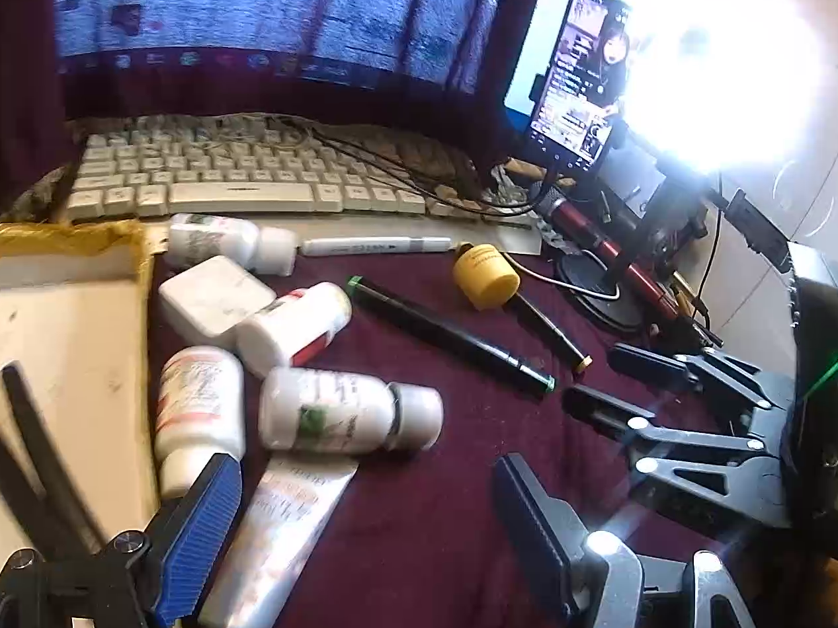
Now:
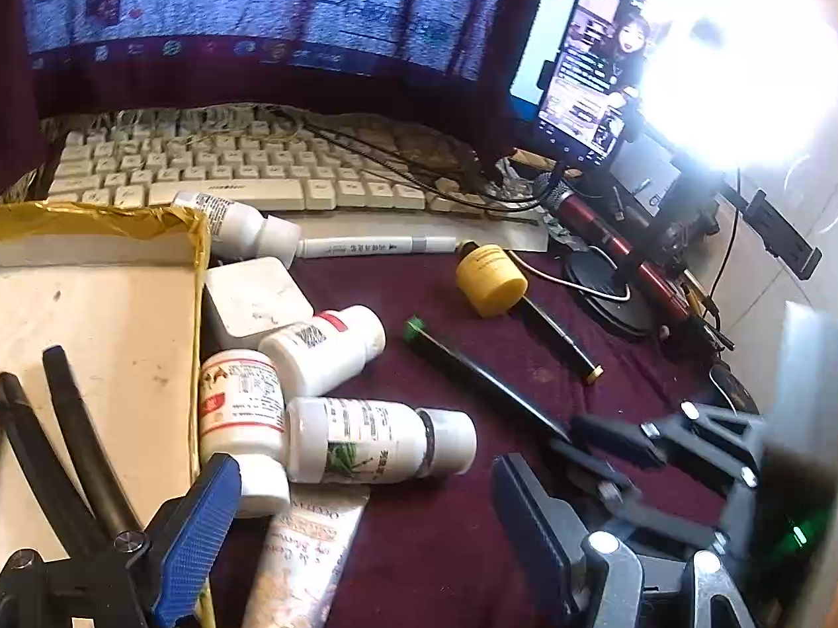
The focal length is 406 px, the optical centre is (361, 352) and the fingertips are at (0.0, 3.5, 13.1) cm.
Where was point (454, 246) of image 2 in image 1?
[450, 246]
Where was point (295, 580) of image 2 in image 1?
[275, 533]
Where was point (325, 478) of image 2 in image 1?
[297, 443]
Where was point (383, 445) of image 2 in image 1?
[351, 410]
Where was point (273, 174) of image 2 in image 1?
[285, 179]
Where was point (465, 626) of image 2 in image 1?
[455, 590]
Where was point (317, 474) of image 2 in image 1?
[290, 438]
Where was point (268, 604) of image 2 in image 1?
[248, 554]
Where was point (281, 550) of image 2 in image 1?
[265, 505]
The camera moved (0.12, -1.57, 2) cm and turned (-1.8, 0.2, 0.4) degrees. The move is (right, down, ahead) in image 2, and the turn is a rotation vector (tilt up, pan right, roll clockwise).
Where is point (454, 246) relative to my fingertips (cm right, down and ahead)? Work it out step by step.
Match in image 1: (450, 246)
Lens distortion: too large to triangulate
Estimated depth ≈ 30.0 cm
Right of the camera ≈ 7.1 cm
Down from the camera ≈ -8.1 cm
From the fingertips = (right, down, depth) - fingertips = (7.1, -8.1, 30.0) - (0.0, 3.5, 13.1) = (7.1, -11.6, 16.9) cm
Between the fingers? no
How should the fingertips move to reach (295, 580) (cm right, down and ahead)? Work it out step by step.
Match in image 1: (275, 533)
Lens distortion: too large to triangulate
Estimated depth ≈ 12.6 cm
Right of the camera ≈ -2.3 cm
Down from the camera ≈ 8.1 cm
From the fingertips = (right, down, depth) - fingertips = (-2.3, 8.1, 12.6) - (0.0, 3.5, 13.1) = (-2.3, 4.6, -0.5) cm
Between the fingers? no
